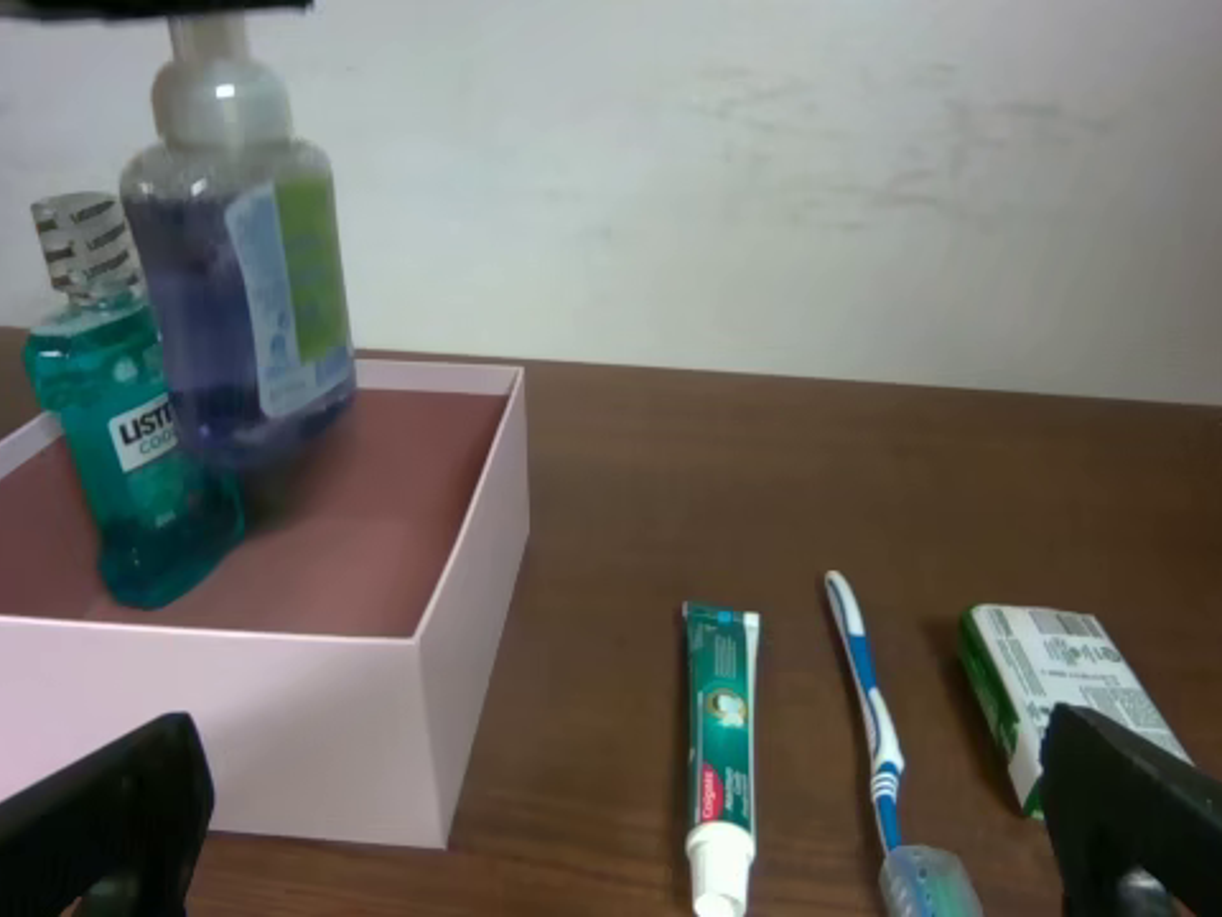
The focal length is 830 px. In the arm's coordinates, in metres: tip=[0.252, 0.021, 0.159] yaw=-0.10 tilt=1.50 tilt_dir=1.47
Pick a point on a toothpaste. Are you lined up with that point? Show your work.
Toothpaste: at (721, 632)
Spot straight below the gripper: below the picture
Gap right in the picture ≈ 0.051 m
Gap up in the picture ≈ 0.203 m
Picture right, in the arm's axes = (cos(yaw), sin(yaw)) = (cos(-0.10), sin(-0.10)) = (0.995, -0.100)
Picture up, in the arm's axes = (-sin(yaw), cos(yaw)) = (0.100, 0.995)
Move = gap right * picture right + gap up * picture up = 0.051 * (0.995, -0.100) + 0.203 * (0.100, 0.995) = (0.071, 0.197) m
Target = tip + move = (0.252, 0.021) + (0.071, 0.197) = (0.323, 0.218) m
Distance to move = sqrt(0.071^2 + 0.197^2) = 0.209 m
Lined up (within 0.02 m)? 0.209 >= 0.02, so no
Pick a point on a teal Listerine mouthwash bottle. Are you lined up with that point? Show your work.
Teal Listerine mouthwash bottle: at (166, 510)
Spot straight below the gripper: below the picture
Gap right in the picture ≈ -0.191 m
Gap up in the picture ≈ 0.235 m
Picture right, in the arm's axes = (cos(yaw), sin(yaw)) = (cos(-0.10), sin(-0.10)) = (0.995, -0.100)
Picture up, in the arm's axes = (-sin(yaw), cos(yaw)) = (0.100, 0.995)
Move = gap right * picture right + gap up * picture up = -0.191 * (0.995, -0.100) + 0.235 * (0.100, 0.995) = (-0.167, 0.253) m
Target = tip + move = (0.252, 0.021) + (-0.167, 0.253) = (0.085, 0.274) m
Distance to move = sqrt((-0.167)^2 + 0.253^2) = 0.303 m
Lined up (within 0.02 m)? 0.303 >= 0.02, so no
